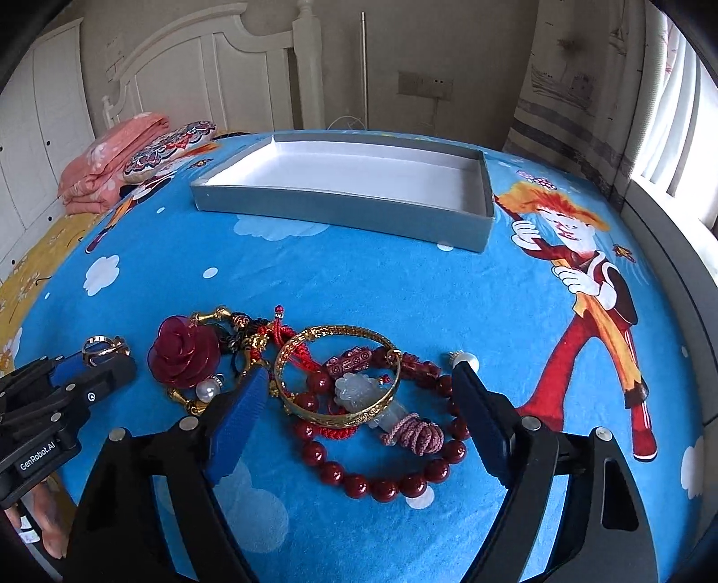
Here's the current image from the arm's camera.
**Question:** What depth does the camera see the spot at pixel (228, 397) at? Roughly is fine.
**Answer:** 8 centimeters from the camera.

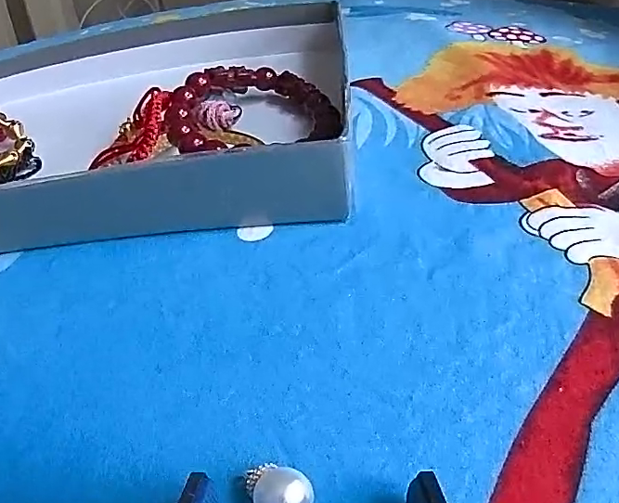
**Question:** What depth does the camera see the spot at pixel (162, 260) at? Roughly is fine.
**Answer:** 20 centimeters from the camera.

